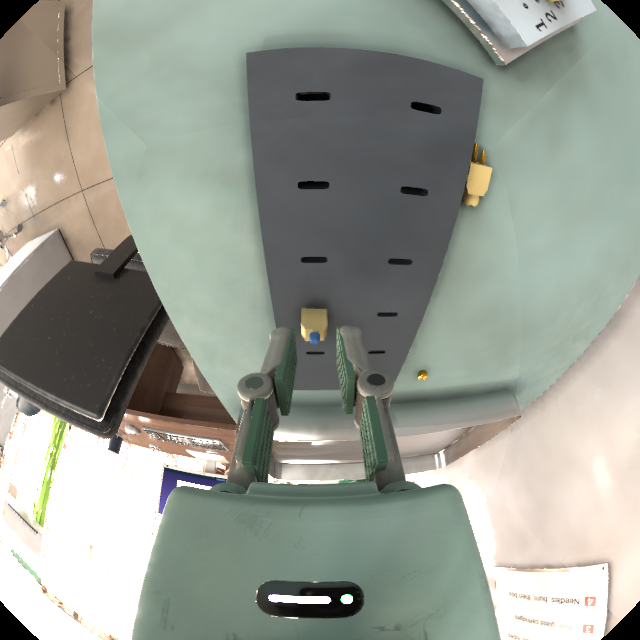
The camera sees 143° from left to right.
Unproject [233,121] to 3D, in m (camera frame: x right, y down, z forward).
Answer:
(-0.045, -0.104, 0.101)

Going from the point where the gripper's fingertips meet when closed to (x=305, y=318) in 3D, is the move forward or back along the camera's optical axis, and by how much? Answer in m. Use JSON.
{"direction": "forward", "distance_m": 0.033}

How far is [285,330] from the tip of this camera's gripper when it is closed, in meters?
0.023

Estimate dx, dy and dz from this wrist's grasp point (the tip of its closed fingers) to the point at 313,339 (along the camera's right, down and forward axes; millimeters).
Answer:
(-2, -9, 26)

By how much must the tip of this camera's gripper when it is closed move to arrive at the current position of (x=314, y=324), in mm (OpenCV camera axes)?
(-2, -18, 30)

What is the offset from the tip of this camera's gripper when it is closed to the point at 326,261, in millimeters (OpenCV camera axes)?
(6, -56, 14)

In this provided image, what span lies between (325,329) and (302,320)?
0.053 feet

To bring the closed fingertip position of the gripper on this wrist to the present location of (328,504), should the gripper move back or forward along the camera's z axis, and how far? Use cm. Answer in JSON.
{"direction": "back", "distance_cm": 9.0}

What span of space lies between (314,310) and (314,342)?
24 mm

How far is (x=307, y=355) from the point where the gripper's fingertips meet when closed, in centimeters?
8.0

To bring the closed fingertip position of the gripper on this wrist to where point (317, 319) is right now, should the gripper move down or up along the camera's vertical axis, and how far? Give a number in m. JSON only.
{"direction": "up", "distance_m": 0.022}

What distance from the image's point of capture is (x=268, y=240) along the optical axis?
13.7 cm

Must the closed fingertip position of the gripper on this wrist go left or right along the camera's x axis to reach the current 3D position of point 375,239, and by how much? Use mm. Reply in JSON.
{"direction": "right", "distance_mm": 33}

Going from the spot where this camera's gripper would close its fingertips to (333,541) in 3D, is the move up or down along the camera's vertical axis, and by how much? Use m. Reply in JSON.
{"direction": "down", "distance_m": 0.022}

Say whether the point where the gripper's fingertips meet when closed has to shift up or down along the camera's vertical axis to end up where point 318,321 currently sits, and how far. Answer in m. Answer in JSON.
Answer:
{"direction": "up", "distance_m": 0.020}

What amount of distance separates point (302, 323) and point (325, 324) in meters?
0.015

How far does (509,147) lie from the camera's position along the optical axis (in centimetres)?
10.1

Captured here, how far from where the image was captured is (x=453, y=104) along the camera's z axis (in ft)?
0.258

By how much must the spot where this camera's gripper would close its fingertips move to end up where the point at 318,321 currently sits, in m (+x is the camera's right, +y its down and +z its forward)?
(0.001, -0.020, 0.032)

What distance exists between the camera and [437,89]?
75mm
